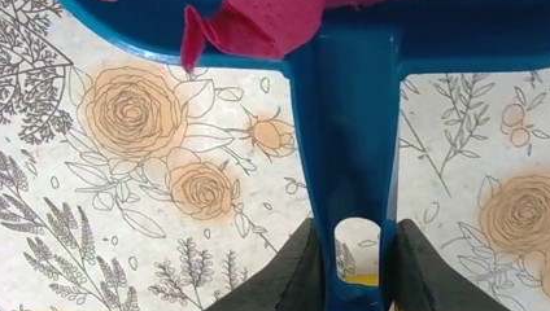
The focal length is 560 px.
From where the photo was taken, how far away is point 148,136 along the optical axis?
23.8 centimetres

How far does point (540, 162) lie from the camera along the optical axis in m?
0.226

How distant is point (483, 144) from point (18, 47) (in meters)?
0.187

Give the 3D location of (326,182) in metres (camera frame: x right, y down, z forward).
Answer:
(0.011, 0.006, 0.119)

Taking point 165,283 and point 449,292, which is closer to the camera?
point 449,292

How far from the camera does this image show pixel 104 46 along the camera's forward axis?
22.6 cm

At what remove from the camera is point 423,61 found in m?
0.098

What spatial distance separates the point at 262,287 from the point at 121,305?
0.190 m

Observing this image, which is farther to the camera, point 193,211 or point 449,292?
point 193,211

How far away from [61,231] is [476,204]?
18.1 cm

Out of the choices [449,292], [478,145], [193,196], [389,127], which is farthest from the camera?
[193,196]

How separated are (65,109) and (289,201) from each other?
9.7cm

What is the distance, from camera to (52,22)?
225 mm

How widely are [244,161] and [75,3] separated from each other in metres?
0.140

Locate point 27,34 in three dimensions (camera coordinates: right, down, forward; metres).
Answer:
(-0.092, -0.046, 0.228)

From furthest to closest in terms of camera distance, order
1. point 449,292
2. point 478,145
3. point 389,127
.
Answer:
point 478,145
point 389,127
point 449,292

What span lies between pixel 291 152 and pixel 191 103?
44 mm

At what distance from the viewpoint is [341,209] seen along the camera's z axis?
121 millimetres

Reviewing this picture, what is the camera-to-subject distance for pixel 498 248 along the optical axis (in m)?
0.243

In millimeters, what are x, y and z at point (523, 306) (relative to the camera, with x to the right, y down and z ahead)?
(119, 73, 253)

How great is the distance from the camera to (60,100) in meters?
0.236

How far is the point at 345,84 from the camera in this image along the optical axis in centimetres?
10.7

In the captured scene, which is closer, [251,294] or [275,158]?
[251,294]
